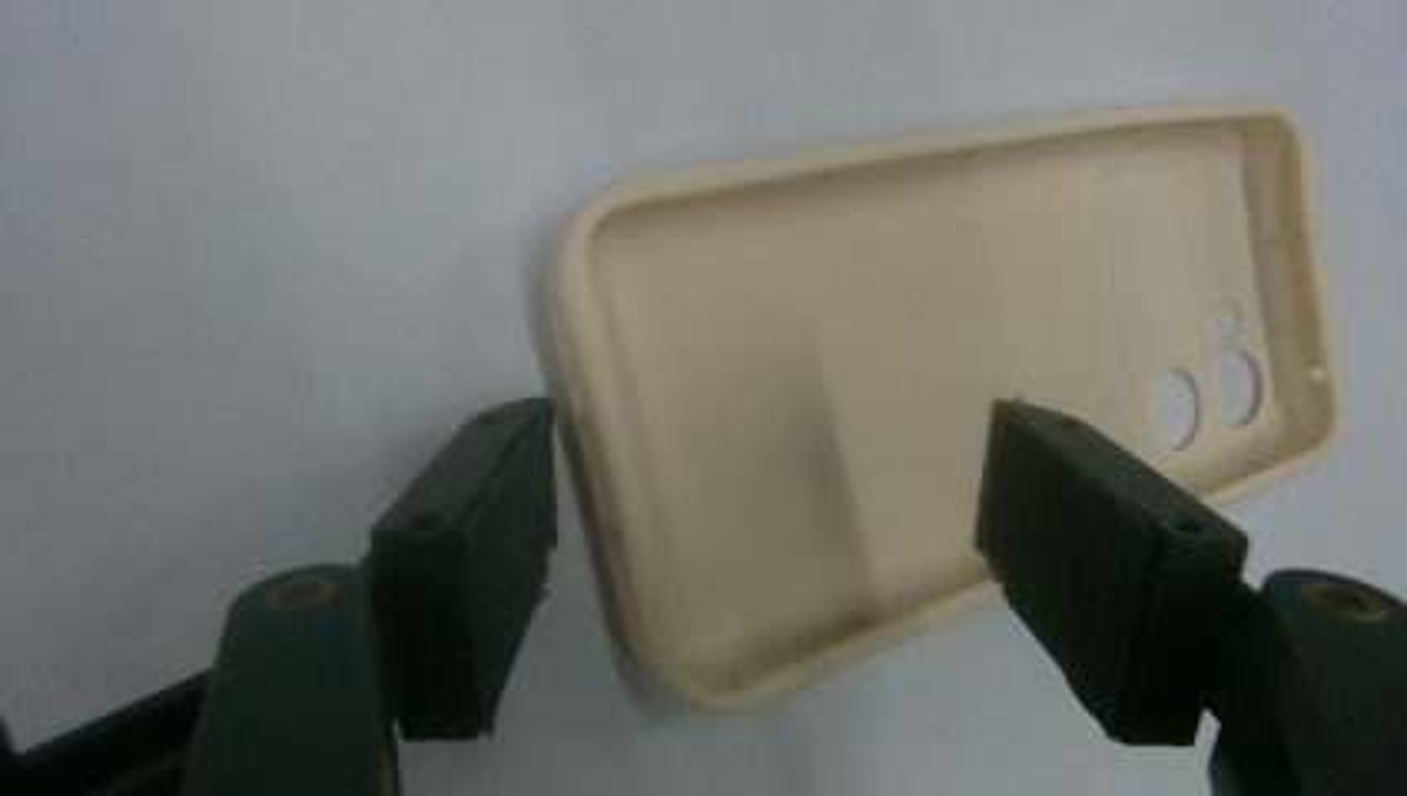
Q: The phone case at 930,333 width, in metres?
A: Approx. 0.089 metres.
